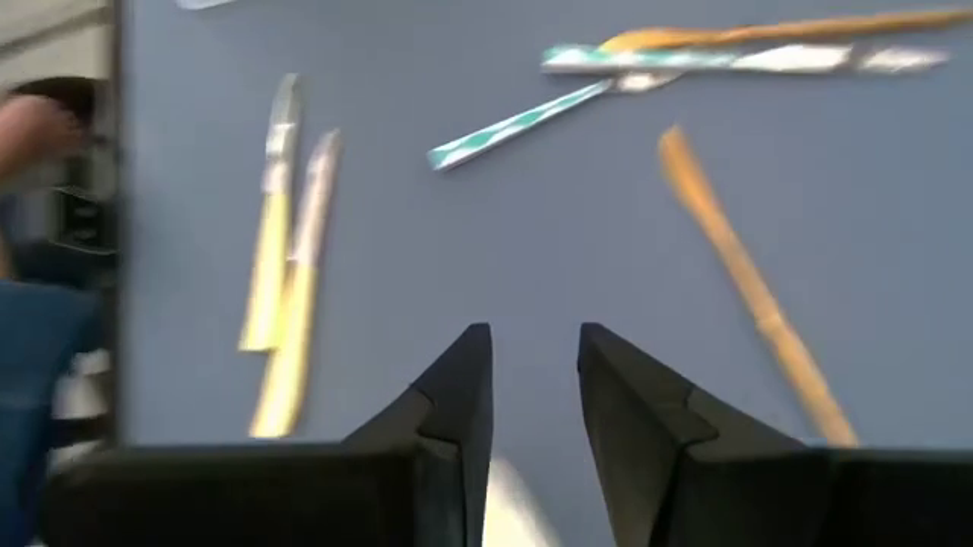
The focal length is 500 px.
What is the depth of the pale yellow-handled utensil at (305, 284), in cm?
34.4
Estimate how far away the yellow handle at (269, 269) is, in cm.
35.7
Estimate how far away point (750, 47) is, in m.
0.31
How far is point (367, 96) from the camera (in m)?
0.37
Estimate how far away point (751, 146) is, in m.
0.30
